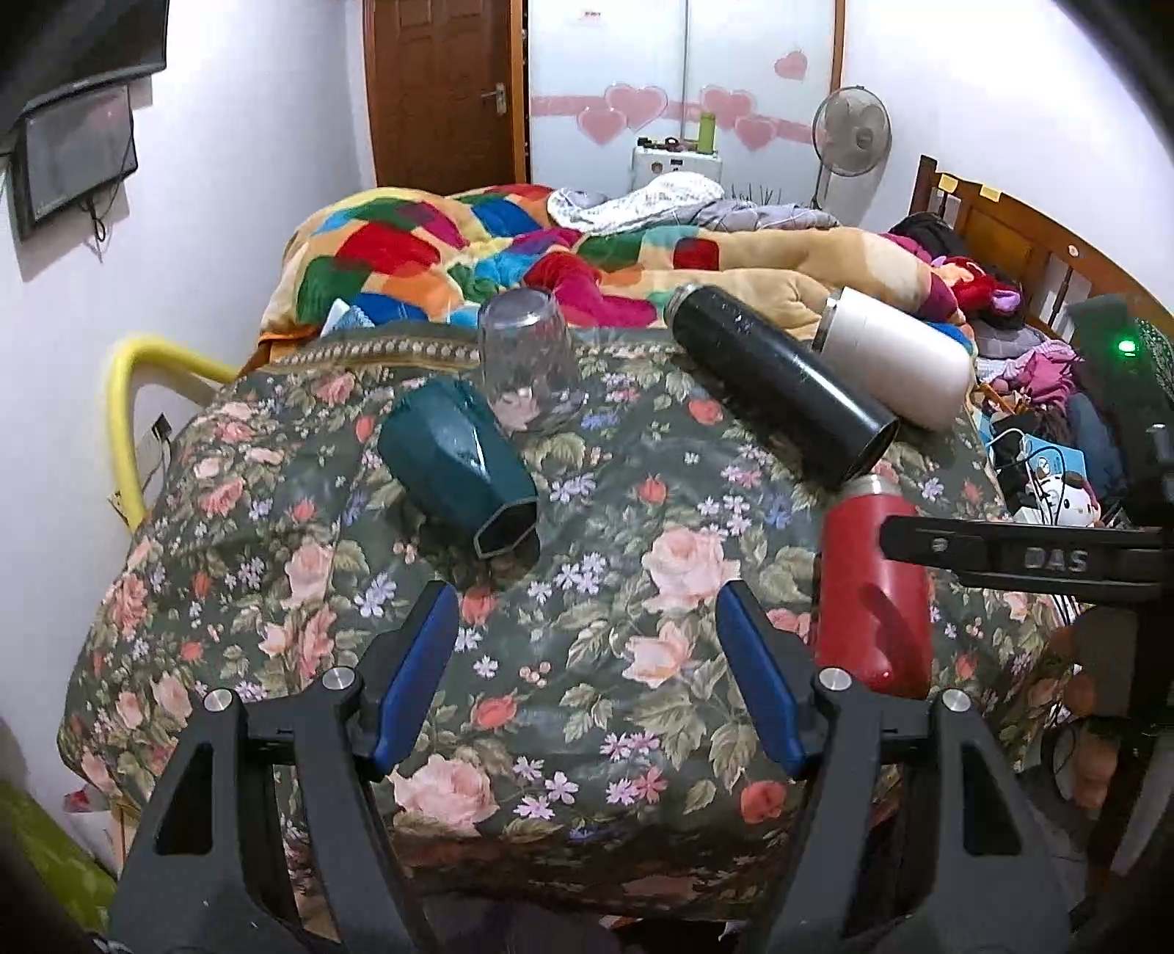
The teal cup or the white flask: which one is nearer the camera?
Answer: The teal cup.
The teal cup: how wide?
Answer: About 5.9 cm.
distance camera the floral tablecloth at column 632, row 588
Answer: About 22.5 cm.
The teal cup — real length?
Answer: About 10.2 cm.
